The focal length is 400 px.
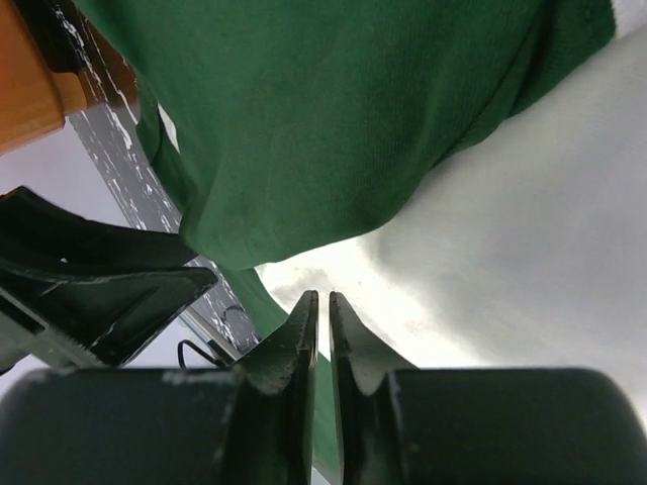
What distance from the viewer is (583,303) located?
9.9 cm

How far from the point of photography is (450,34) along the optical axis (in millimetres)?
76

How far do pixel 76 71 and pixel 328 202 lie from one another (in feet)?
1.208

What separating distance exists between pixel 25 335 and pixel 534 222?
24.6cm

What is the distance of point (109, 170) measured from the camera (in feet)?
1.623

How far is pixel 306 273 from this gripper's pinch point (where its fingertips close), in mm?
60

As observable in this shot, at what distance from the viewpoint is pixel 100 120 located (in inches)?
15.49

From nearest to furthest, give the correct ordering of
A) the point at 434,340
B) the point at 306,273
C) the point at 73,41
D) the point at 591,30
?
1. the point at 591,30
2. the point at 434,340
3. the point at 306,273
4. the point at 73,41

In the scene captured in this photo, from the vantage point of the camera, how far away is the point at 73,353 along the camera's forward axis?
21.6 centimetres

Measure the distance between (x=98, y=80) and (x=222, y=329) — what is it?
310 millimetres

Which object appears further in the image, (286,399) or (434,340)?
(434,340)

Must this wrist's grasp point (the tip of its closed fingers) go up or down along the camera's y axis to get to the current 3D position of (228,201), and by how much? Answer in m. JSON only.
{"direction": "up", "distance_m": 0.039}

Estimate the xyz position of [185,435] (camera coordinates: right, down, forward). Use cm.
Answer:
(-1.1, 1.5, 3.1)

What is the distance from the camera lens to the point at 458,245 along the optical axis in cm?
12.0

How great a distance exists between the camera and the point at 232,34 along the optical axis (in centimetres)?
14.6

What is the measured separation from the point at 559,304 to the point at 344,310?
0.059 m

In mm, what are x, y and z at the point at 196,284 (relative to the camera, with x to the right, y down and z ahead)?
(-82, 24, 248)

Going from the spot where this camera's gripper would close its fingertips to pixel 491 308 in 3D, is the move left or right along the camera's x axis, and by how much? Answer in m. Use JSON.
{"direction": "right", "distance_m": 0.053}

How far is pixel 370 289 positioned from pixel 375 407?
13.6cm

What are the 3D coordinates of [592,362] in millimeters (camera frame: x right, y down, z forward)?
(72, 31, 106)

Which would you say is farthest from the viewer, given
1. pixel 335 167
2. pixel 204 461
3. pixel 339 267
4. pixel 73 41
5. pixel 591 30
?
pixel 73 41

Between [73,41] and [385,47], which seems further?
[73,41]

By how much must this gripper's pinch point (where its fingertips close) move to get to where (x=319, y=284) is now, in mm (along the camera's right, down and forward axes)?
(-2, 0, 55)

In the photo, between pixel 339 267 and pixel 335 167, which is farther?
pixel 339 267

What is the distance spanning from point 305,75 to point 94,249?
0.695ft

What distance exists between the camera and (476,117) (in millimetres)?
82

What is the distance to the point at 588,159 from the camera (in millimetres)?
81
